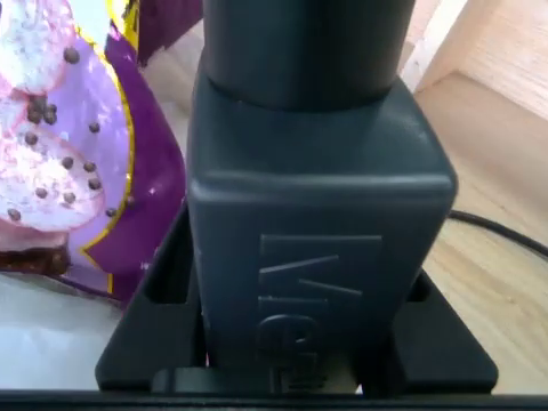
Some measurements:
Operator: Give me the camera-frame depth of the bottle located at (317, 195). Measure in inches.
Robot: Looks like 1.9 in.
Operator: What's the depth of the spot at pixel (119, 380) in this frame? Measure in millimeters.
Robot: Estimated at 63 mm.
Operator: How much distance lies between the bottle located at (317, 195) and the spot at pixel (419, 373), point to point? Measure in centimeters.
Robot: approx 4.2 cm
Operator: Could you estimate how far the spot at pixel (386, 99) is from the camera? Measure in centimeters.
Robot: It's roughly 6.2 cm from the lens.
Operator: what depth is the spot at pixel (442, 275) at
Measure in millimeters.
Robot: Around 221 mm.
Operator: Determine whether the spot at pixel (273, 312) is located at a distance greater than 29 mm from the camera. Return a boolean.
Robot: True
